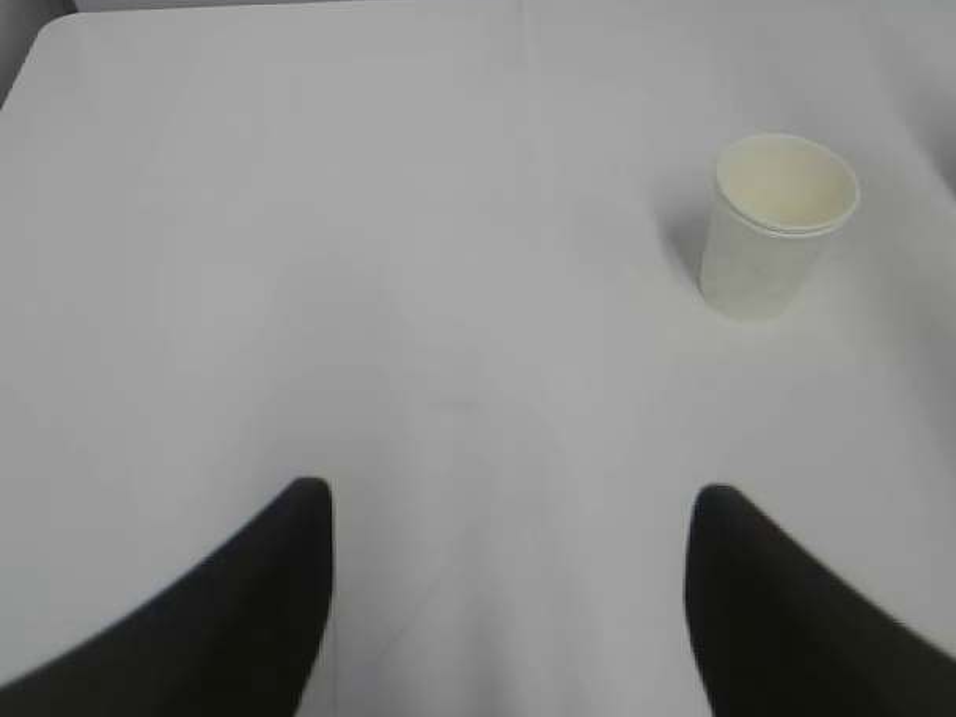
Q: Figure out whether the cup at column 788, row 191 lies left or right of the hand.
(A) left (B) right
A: B
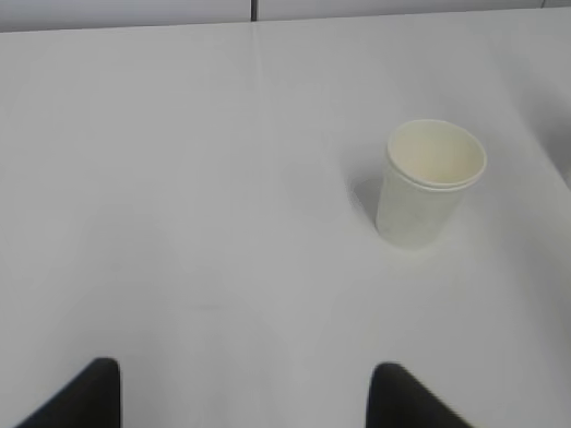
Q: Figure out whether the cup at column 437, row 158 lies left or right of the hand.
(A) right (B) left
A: A
